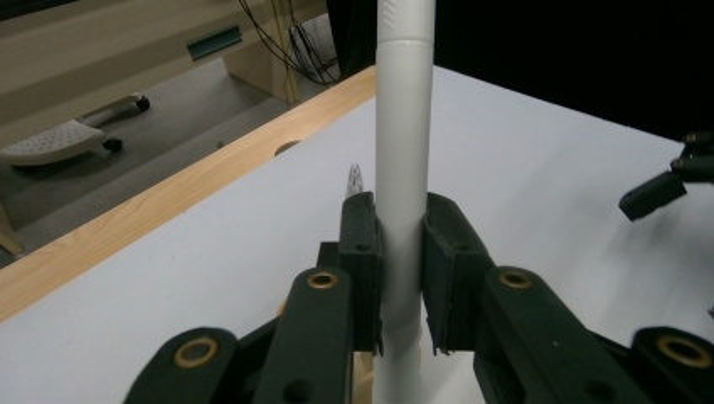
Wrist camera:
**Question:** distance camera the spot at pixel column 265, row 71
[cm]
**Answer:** About 177.1 centimetres.

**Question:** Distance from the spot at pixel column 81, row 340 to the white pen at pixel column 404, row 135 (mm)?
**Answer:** About 315 millimetres.

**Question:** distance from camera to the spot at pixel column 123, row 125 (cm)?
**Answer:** About 175.2 centimetres.

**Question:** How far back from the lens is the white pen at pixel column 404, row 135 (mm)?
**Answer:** About 85 millimetres.

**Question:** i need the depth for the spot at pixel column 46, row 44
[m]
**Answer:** About 1.032 metres.

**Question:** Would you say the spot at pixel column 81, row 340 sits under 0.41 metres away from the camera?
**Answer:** Yes.

